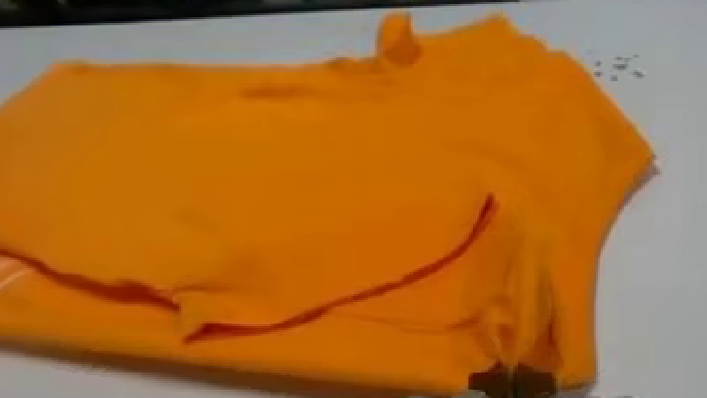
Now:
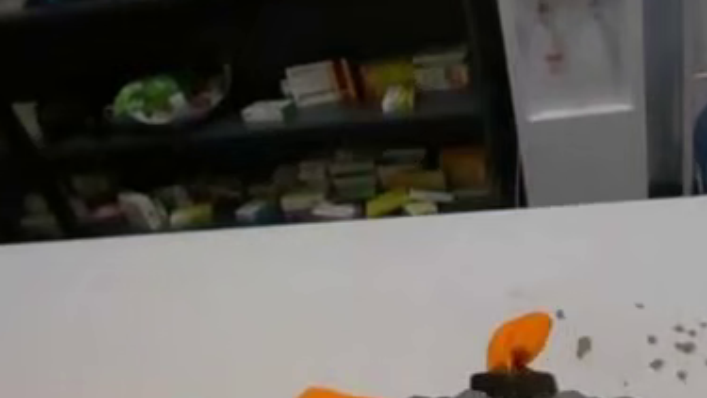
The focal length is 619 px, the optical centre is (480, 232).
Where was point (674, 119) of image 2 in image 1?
hidden
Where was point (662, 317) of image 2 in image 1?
[606, 53]
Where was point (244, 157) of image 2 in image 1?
hidden
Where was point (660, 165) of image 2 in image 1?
hidden
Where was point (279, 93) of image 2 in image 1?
out of view
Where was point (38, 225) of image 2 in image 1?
hidden
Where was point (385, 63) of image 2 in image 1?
out of view
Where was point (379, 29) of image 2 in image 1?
out of view
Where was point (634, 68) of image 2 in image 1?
out of view
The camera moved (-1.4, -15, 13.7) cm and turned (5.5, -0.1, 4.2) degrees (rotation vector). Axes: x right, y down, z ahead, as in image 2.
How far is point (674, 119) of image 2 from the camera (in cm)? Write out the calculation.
In image 1: hidden, so can't triangulate
Depth ≈ 177.6 cm
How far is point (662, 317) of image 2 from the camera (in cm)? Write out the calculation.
In image 1: (606, 53)
Lens distortion: small
Corrected for the turn = (606, 53) rotated by (-5.5, 0.1, -4.2) degrees = (593, 107)
Parallax in y = 107 − 317 = -210 px
Pixels from centre = 107 − 232 = -125 px
Depth = (focal length × move down − pixels from centre × move ahead) ÷ parallax = (619 × (-15) − (-125) × 13.7) ÷ (-210) = (-9285 − (-1712.5)) ÷ (-210) = -7572.5 ÷ (-210) = 36.1 cm
